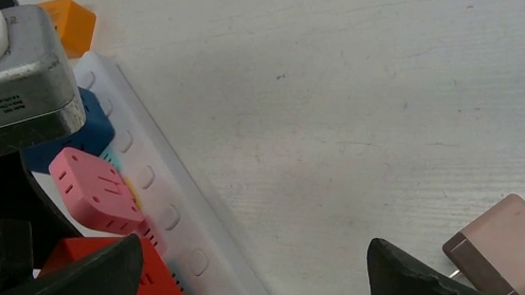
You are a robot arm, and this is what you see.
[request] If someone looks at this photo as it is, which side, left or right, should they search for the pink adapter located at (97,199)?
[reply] left
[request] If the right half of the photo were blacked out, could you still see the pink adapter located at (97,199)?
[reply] yes
